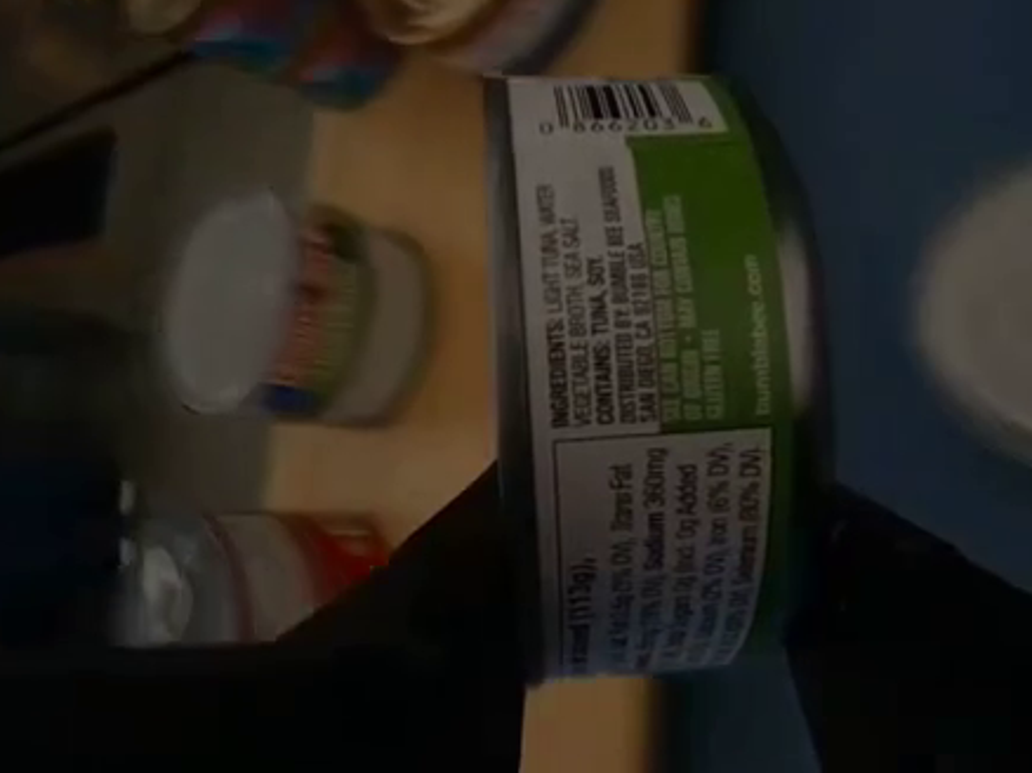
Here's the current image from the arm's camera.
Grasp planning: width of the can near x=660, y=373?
around 3.2 cm
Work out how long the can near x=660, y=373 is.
around 6.7 cm
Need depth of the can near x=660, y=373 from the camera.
around 7.4 cm
